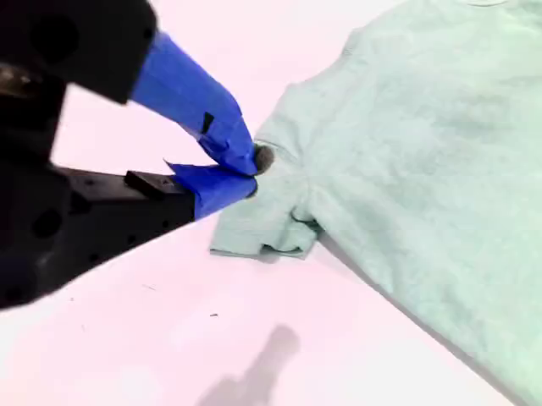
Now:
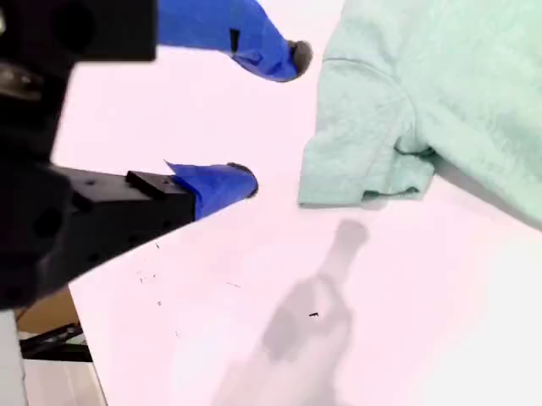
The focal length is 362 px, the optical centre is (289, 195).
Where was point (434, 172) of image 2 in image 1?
[316, 239]
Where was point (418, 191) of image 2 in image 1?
[302, 251]
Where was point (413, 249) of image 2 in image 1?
[287, 297]
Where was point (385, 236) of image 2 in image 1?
[270, 284]
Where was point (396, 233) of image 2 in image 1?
[279, 283]
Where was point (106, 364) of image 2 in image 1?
out of view
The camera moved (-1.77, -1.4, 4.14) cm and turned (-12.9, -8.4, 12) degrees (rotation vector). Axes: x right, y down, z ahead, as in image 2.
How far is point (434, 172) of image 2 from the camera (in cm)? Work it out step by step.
Match in image 1: (316, 239)
Lens distortion: small
Corrected for the turn = (316, 239) rotated by (12.9, 8.4, -12) degrees = (370, 145)
Disparity in x = 370 - 434 = -64 px
Pixels from centre = 370 - 289 = 81 px
Depth = (focal length * move right - pixels from centre * move ahead) / disparity = (362 * (-1.77) - 81 * 4.14) / (-64) = (-640.74 - 335.34) / (-64) = -976.08 / (-64) = 15.3 cm
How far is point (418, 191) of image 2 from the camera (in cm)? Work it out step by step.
Match in image 1: (302, 251)
Lens distortion: small
Corrected for the turn = (302, 251) rotated by (12.9, 8.4, -12) degrees = (358, 160)
Disparity in x = 358 - 418 = -60 px
Pixels from centre = 358 - 289 = 69 px
Depth = (focal length * move right - pixels from centre * move ahead) / disparity = (362 * (-1.77) - 69 * 4.14) / (-60) = (-640.74 - 285.66) / (-60) = -926.4 / (-60) = 15.4 cm
